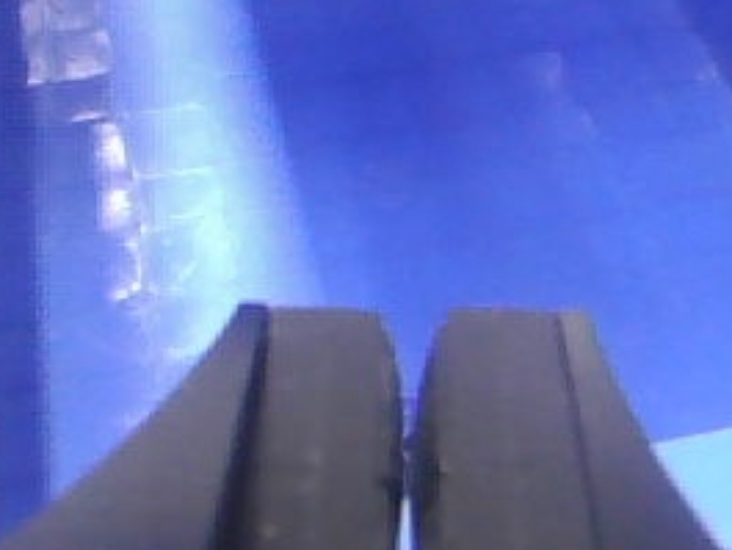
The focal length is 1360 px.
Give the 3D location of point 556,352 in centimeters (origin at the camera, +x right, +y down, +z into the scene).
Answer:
(1.5, 0.6, 11.2)

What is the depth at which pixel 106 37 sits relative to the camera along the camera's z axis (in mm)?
582

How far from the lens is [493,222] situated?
515mm

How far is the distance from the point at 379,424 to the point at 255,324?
0.052ft

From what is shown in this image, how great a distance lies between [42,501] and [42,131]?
16.7 centimetres

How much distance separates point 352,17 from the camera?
591mm

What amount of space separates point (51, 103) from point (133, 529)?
49.1 cm

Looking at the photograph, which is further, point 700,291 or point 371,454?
point 700,291

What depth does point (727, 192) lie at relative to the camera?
0.521 meters

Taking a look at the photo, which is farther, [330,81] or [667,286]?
[330,81]

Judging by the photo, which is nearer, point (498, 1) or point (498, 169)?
point (498, 169)

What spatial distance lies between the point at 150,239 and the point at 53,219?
38 millimetres

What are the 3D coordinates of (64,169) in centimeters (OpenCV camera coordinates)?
(-11.7, -4.1, 53.1)

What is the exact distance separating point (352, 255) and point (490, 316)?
38.7cm

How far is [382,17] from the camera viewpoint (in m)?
0.591

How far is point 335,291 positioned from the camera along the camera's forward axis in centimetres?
49.4

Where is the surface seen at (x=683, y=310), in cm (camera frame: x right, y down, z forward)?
(11.2, 1.2, 48.7)

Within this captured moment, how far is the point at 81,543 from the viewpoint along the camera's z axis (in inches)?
3.25

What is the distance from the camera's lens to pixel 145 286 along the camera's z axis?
19.47 inches

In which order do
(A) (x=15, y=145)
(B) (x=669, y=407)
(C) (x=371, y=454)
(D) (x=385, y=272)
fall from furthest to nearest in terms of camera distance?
(A) (x=15, y=145), (D) (x=385, y=272), (B) (x=669, y=407), (C) (x=371, y=454)

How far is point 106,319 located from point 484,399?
1.290ft

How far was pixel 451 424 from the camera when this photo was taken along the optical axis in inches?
4.00

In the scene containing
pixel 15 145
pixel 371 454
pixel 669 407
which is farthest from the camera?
pixel 15 145
